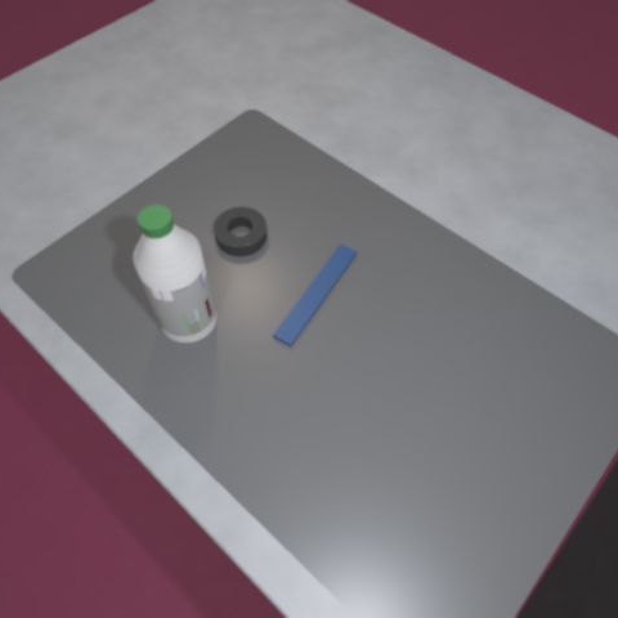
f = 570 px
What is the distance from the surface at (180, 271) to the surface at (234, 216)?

19.9cm

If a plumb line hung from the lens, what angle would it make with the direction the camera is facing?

32°

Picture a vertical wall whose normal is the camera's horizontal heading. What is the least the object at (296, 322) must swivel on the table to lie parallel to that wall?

59°

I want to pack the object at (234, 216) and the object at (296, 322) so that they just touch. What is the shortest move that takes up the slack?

8.4cm

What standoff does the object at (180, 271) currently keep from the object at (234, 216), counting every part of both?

6.9cm

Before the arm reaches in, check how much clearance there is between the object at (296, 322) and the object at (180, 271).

7.0cm

